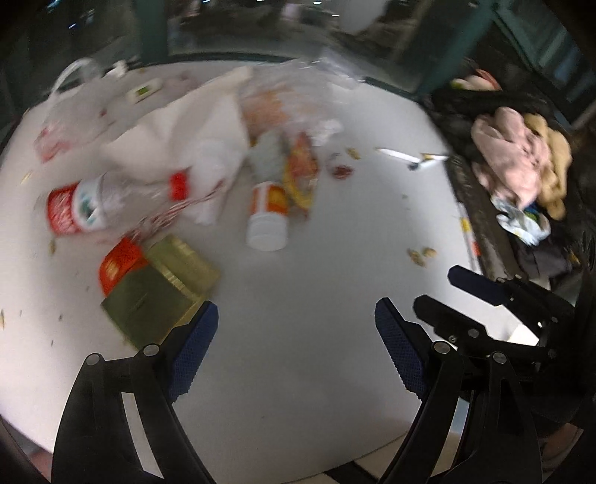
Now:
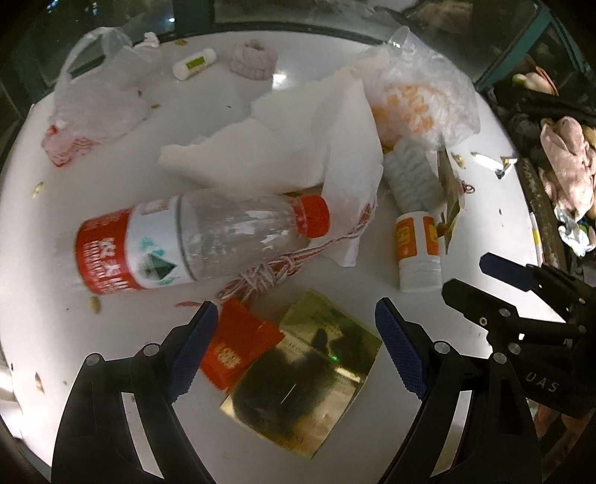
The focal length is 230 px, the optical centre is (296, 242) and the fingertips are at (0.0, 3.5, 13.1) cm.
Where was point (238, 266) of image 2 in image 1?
[132, 218]
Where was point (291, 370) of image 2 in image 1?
[146, 283]
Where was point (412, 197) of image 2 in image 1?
[267, 173]
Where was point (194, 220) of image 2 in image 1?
[109, 187]
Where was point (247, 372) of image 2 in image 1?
[119, 281]
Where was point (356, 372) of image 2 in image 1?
[192, 293]
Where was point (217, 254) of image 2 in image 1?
[117, 206]
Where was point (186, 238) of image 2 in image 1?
[103, 198]
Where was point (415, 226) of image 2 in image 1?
[260, 192]
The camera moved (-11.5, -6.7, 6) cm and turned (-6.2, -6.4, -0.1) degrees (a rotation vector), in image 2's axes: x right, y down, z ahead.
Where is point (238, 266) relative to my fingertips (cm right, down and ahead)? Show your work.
In image 1: (132, 218)
Lens distortion: too large to triangulate
Estimated depth ≈ 14.8 cm
Right of the camera = (x - centre x) · depth / focal length = (238 - 296) · 14.8 / 230 = -3.7 cm
Down from the camera = (y - centre y) · depth / focal length = (266 - 242) · 14.8 / 230 = 1.5 cm
From the fingertips = (right, down, depth) - fingertips = (-3.7, 1.5, 14.8) - (0.0, 3.5, 13.1) = (-3.7, -2.0, 1.7) cm
Would the fingertips close on that exact spot? no
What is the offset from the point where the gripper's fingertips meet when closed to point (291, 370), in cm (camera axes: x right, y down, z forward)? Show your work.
In image 1: (146, 283)
Lens distortion: large, but it mostly cancels out here
With the camera's turn undone = (146, 283) rotated by (6.2, 6.4, 0.1) degrees = (182, 256)
Parallax in y = 256 - 370 = -114 px
Pixels from centre = 256 - 242 = 14 px
Depth = (focal length · move down - pixels from centre · move ahead) / parallax = (230 · (-6.7) - 14 · 6) / (-114) = (-1541 - 84) / (-114) = -1625 / (-114) = 14.3 cm
Right of the camera ≈ -0.3 cm
Down from the camera ≈ 9.0 cm
From the fingertips = (right, down, depth) - fingertips = (-0.3, 9.0, 14.3) - (0.0, 3.5, 13.1) = (-0.3, 5.5, 1.2) cm
Would the fingertips close on that exact spot? no
